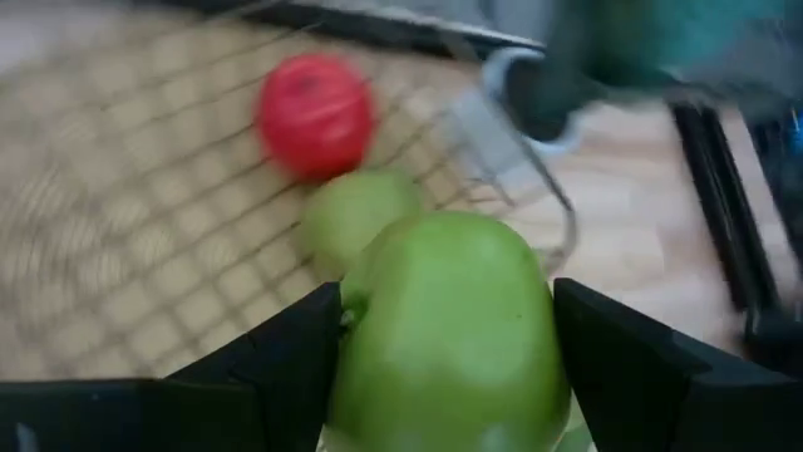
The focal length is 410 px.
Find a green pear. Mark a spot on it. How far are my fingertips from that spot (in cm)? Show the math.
Where the fingertips would meet: at (442, 301), depth ≈ 11.0 cm
Green pear: at (447, 333), depth ≈ 8.7 cm
Forward = object depth - fingertip depth = 8.7 - 11.0 = -2.3 cm
Right of the fingertips ≈ -0.1 cm
Down from the fingertips ≈ 0.3 cm
Straight-line distance = √(forward² + right² + down²) = √((-2.3)² + (-0.1)² + 0.3²) = 2.3 cm
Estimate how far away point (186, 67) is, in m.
0.286
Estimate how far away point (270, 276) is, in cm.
27.8
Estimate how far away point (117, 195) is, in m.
0.251
